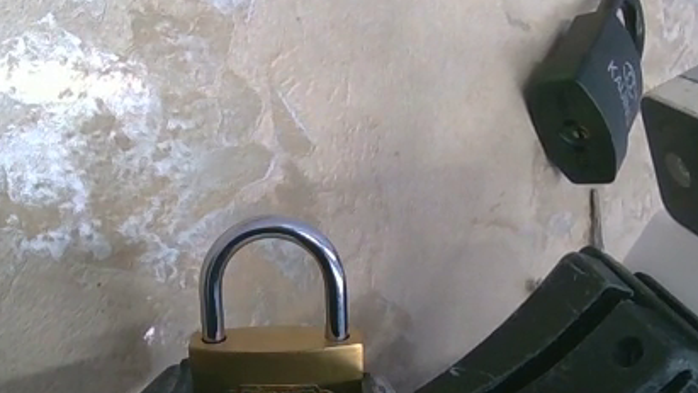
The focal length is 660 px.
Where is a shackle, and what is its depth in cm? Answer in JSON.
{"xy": [286, 228], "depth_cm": 13.2}
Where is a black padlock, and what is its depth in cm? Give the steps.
Pixel: (583, 96)
Endpoints: (580, 183), (586, 14)
Size in the image = sqrt((586 - 580)^2 + (183 - 14)^2) = 169 px
Physical size: about 6.9 cm
Depth = focal length * physical size / size in the image = 660 * 6.9 / 169 = 26.9 cm
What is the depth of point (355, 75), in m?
0.205
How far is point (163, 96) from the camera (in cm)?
16.3
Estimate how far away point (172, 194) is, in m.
0.168
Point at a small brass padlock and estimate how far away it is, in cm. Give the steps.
Pixel: (277, 390)
Endpoints: (191, 346), (362, 346)
Size in the image = 362 - 191 = 171 px
Physical size: about 3.6 cm
Depth = focal length * physical size / size in the image = 660 * 3.6 / 171 = 13.9 cm
